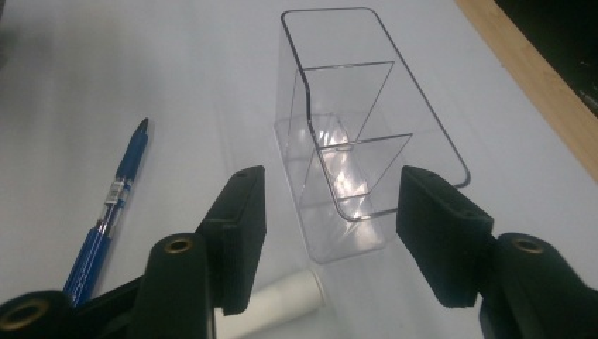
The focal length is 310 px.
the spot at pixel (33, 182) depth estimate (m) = 0.216
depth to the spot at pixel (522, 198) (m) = 0.262
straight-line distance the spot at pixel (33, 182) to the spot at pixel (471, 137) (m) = 0.362
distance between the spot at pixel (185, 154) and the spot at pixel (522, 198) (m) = 0.285
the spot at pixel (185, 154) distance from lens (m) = 0.242
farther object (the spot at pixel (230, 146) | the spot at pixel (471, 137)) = spot at pixel (471, 137)
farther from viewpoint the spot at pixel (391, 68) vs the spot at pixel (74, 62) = spot at pixel (74, 62)
